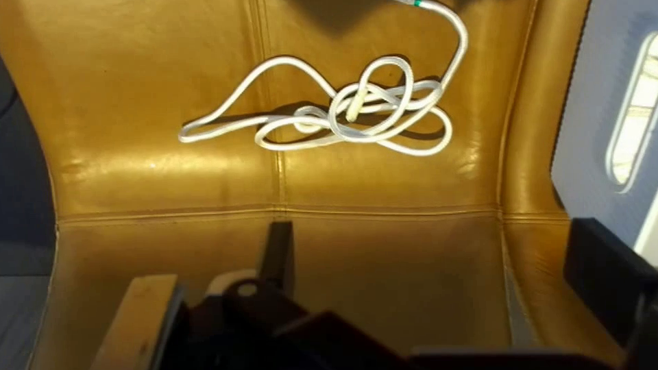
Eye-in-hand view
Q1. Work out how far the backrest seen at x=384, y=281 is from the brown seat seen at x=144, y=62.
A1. 11 in

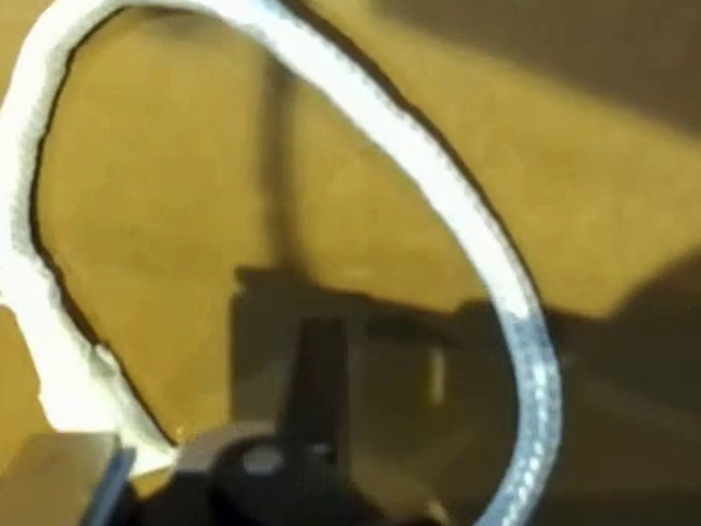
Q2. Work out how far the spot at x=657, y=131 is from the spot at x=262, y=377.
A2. 3 in

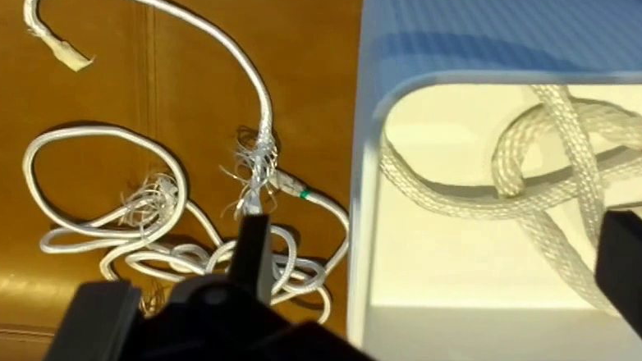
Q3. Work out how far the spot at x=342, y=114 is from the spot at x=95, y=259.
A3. 10 in

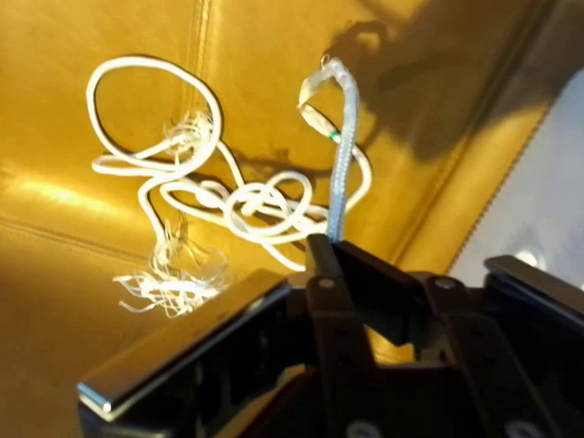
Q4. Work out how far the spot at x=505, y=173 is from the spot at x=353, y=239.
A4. 5 in

